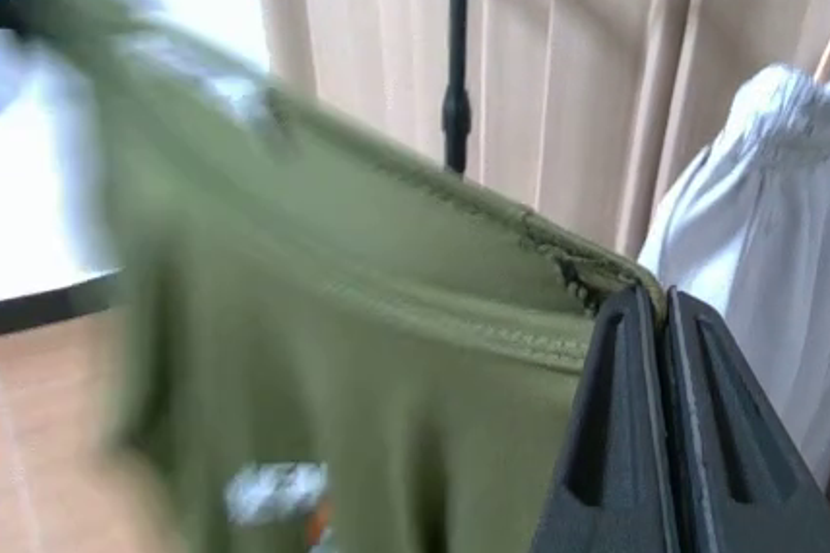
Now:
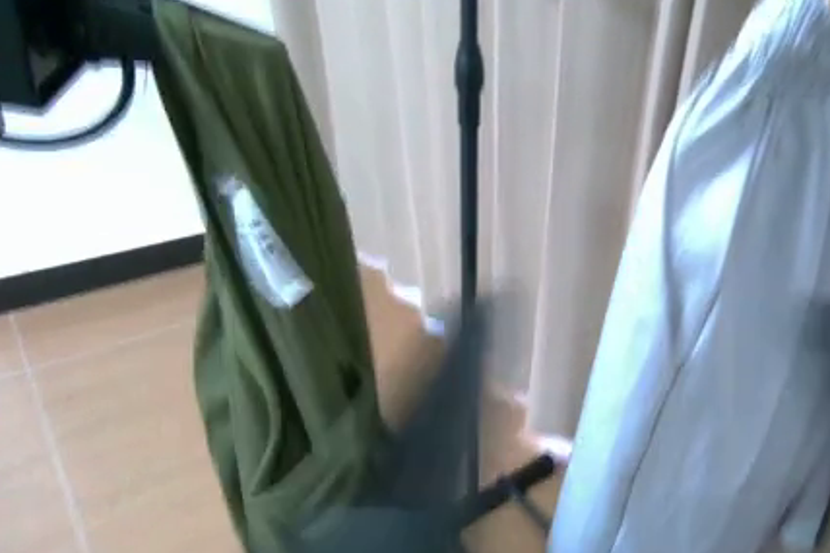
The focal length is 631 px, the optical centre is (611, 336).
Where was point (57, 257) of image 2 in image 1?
[37, 283]
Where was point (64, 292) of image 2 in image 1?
[43, 318]
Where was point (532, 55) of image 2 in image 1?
[519, 97]
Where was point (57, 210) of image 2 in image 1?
[39, 236]
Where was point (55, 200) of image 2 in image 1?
[38, 226]
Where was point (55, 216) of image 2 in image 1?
[37, 242]
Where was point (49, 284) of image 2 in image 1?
[28, 310]
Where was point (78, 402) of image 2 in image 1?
[50, 433]
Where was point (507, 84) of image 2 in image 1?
[494, 124]
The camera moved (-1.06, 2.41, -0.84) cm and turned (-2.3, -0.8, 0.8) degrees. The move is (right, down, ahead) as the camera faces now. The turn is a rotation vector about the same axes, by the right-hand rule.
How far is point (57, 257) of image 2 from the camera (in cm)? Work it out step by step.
Match in image 1: (37, 283)
Lens distortion: too large to triangulate
Estimated depth ≈ 160.4 cm
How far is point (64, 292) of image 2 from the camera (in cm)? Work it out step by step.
Match in image 1: (43, 318)
Lens distortion: too large to triangulate
Estimated depth ≈ 159.4 cm
